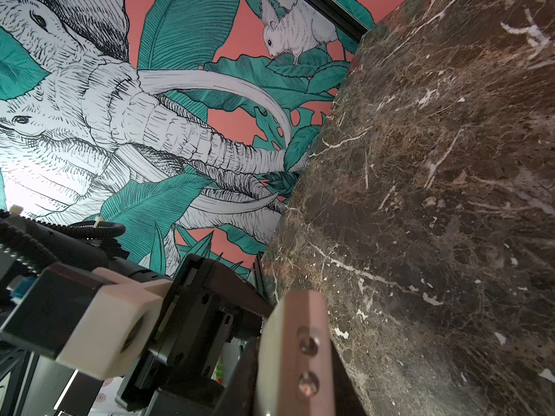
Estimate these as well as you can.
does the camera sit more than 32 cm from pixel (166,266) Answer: yes
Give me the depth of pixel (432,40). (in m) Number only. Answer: 0.369
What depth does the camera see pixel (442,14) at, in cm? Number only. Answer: 37.0
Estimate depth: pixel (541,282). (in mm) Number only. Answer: 152
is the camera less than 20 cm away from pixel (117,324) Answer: yes
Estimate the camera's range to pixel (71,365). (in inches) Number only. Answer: 3.6
